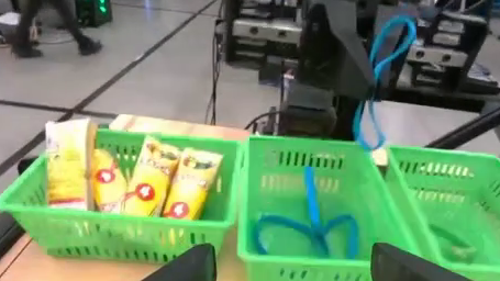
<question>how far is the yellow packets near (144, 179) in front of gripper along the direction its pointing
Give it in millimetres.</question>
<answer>156 mm</answer>
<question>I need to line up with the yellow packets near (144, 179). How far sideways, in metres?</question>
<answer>Left 0.098 m</answer>
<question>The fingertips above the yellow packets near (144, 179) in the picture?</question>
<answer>No</answer>
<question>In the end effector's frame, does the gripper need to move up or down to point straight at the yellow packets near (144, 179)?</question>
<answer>Down</answer>
